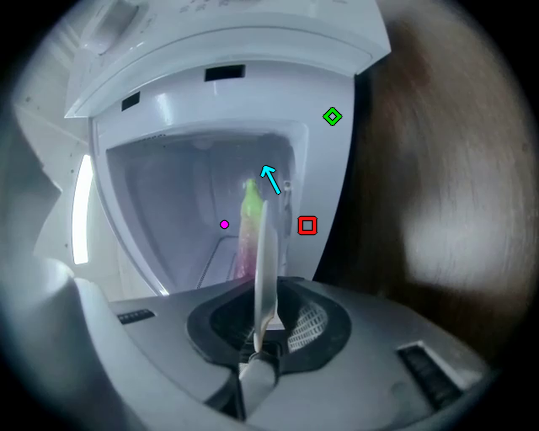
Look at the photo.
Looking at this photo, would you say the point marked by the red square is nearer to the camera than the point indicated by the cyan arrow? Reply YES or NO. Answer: YES
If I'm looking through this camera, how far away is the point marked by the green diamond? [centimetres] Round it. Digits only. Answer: 6
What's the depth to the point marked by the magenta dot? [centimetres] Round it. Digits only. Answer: 38
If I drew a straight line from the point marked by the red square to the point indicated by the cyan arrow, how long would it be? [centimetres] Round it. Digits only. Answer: 25
